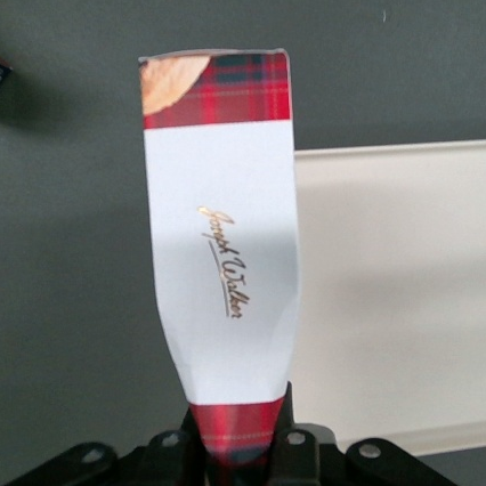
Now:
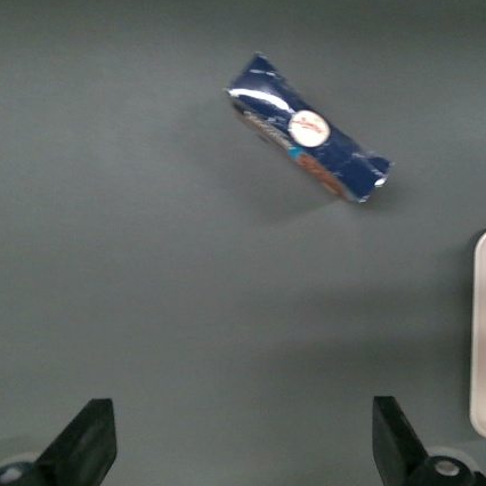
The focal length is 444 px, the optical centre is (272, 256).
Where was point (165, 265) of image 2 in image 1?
out of view
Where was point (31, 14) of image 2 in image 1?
out of view
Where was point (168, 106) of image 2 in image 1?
out of view
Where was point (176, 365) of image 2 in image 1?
out of view
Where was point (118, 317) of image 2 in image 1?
out of view
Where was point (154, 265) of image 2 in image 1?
out of view
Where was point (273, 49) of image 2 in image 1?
out of view
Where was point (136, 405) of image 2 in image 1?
out of view
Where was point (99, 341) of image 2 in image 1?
out of view
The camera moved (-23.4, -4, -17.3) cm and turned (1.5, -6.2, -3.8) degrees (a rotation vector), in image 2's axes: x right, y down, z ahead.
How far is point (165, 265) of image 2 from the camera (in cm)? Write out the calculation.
In image 1: out of view, so can't triangulate
Depth ≈ 50.6 cm
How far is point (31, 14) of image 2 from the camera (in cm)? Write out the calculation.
In image 1: out of view, so can't triangulate
Depth ≈ 46.6 cm
